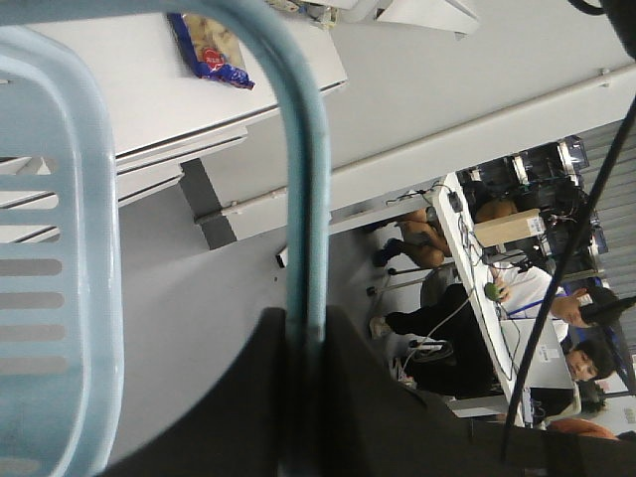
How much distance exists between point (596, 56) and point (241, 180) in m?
1.174

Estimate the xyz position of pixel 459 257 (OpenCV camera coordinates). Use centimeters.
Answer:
(64.2, 17.2, 207.5)

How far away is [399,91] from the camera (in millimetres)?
1392

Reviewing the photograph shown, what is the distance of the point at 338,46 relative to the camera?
1.360 m

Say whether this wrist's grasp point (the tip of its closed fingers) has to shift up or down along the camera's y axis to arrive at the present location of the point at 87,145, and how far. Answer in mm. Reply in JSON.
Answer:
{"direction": "up", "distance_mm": 67}

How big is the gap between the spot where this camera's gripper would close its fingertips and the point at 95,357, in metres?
0.192

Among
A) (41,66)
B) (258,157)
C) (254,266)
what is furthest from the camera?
(254,266)

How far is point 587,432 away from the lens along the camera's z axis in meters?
0.535

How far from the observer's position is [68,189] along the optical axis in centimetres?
25.6

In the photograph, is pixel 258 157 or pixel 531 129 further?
pixel 258 157

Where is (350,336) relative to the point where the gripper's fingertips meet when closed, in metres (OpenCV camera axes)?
(0.008, -0.006, -0.022)

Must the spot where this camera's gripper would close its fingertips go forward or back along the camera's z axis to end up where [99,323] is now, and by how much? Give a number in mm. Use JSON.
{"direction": "forward", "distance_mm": 147}

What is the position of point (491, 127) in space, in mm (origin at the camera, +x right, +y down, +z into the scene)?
(516, -251, 1382)

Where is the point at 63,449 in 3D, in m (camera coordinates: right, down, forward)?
(-0.121, 0.116, 0.245)

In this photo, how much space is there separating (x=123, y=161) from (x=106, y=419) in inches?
12.45

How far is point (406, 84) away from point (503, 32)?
0.270 meters

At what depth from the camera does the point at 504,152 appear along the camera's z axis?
1386 millimetres

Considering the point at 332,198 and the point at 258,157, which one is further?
the point at 258,157

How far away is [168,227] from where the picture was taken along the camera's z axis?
1.854m

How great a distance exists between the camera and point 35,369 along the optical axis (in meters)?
0.257

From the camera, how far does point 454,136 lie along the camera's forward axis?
141.9cm

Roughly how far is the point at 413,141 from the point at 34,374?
4.372 ft

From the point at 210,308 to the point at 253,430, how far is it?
6.432 ft

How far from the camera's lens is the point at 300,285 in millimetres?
97

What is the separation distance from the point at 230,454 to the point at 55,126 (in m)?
0.235

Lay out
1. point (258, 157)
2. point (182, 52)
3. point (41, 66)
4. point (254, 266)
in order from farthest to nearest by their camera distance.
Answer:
point (254, 266)
point (258, 157)
point (182, 52)
point (41, 66)
